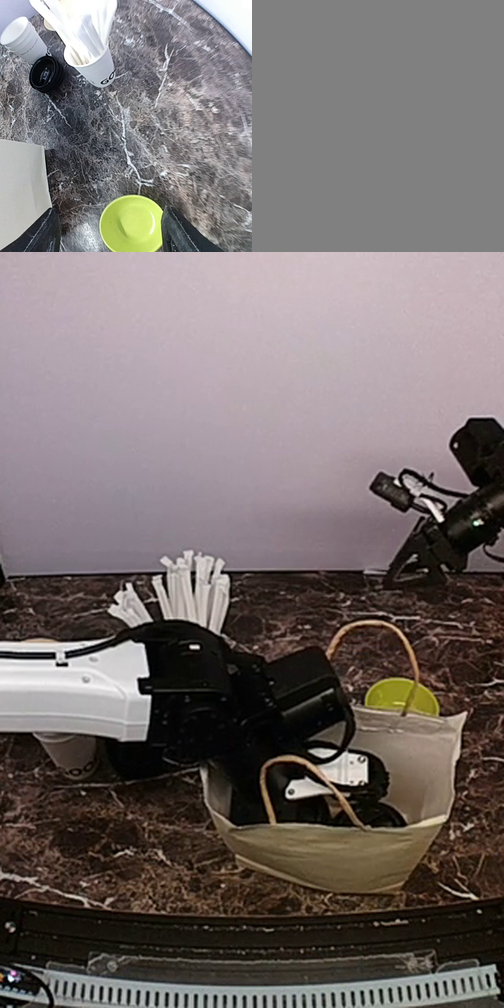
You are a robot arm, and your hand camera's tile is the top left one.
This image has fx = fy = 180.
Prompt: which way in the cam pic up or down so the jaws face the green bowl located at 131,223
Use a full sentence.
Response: The gripper, to aim squarely at the green bowl located at 131,223, must move in the image down.

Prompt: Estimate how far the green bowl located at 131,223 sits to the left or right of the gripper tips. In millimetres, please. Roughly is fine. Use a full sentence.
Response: In the left-right direction, the green bowl located at 131,223 is displaced from the claw by 38 millimetres to the right.

